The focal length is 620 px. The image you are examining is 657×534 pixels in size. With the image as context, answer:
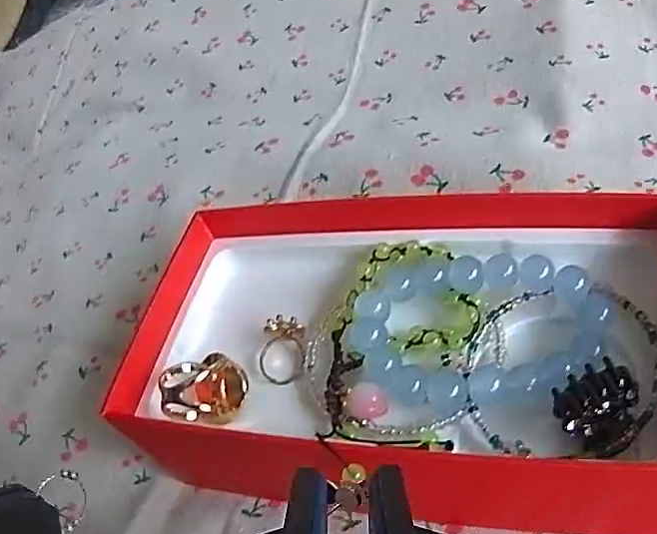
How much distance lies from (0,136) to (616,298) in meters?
0.559

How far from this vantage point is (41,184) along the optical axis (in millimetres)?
415

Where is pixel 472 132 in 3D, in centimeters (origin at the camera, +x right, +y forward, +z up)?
(7.0, 29.1, 6.7)

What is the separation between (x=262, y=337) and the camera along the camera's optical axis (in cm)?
21.6

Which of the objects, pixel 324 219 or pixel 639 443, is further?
pixel 324 219

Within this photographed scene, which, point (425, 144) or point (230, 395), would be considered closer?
point (230, 395)

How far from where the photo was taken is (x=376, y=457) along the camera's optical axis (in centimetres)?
15.0

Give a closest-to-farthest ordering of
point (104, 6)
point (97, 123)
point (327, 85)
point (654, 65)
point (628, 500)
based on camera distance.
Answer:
point (628, 500) → point (654, 65) → point (327, 85) → point (97, 123) → point (104, 6)

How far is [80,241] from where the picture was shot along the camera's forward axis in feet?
1.146

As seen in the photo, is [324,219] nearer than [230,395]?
No

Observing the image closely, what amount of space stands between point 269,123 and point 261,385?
20.5cm

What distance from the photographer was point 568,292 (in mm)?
176

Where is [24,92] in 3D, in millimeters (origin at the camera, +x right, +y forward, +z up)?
(-293, 528, 174)

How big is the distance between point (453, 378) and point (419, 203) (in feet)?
0.215

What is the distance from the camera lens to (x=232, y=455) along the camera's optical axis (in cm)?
18.0

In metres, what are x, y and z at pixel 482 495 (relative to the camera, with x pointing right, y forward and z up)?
(0.042, 0.155, -0.062)

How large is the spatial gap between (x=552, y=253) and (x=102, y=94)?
39.5 centimetres

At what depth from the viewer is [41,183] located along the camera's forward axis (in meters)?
0.417

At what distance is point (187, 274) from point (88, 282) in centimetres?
11.4

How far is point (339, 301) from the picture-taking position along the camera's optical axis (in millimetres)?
212

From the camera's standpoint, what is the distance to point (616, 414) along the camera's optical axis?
14.6 centimetres

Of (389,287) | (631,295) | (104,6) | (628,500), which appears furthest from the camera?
(104,6)

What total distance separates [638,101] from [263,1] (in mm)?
275
